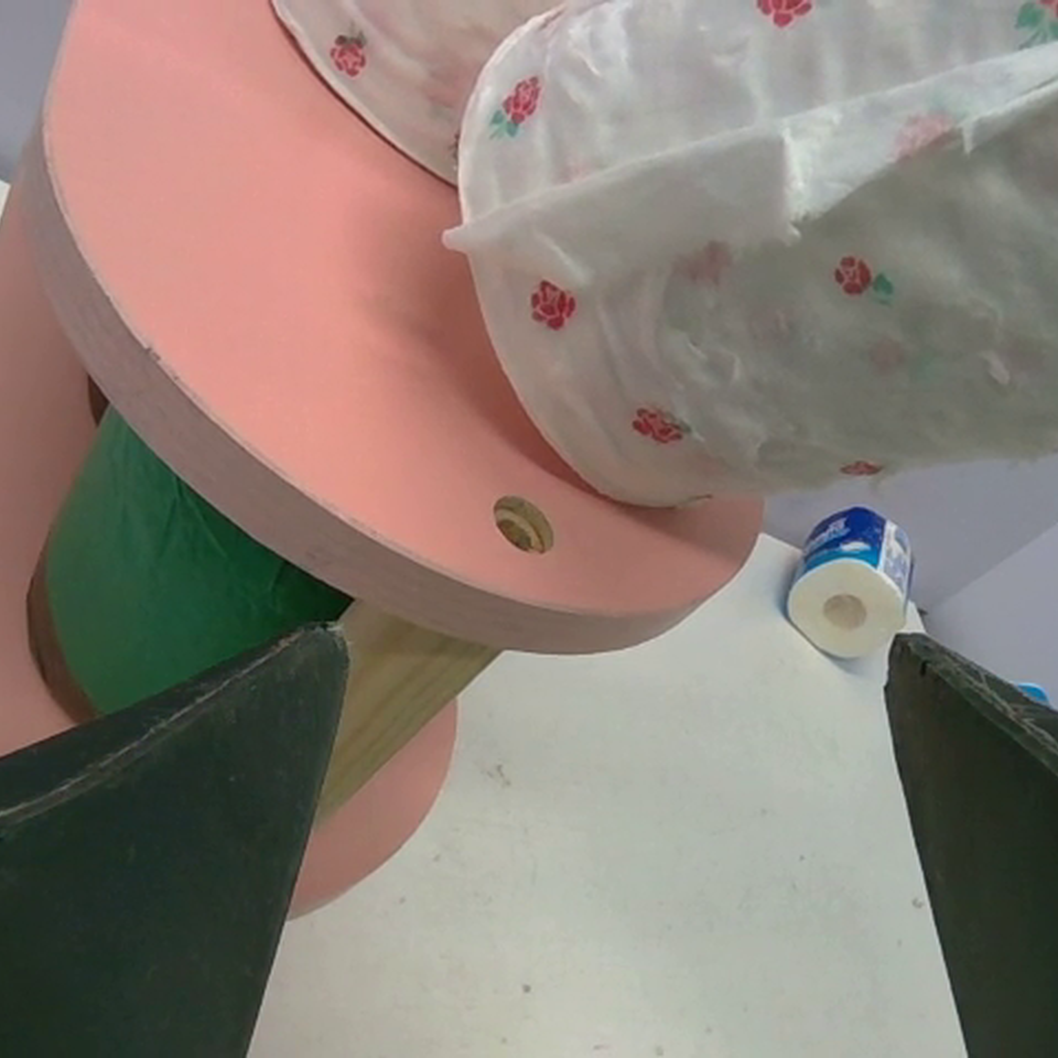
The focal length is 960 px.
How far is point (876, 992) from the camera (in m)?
0.700
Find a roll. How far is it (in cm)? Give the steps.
Pixel: (845, 605)
Edge pixels: (829, 654), (881, 515)
Size in the image = sqrt((881 - 829)^2 + (654 - 515)^2) = 148 px
Physical size: about 14.5 cm
Distance from the camera = focal length * physical size / size in the image = 960 * 14.5 / 148 = 94.1 cm
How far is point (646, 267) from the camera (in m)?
0.152
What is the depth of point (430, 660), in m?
0.187
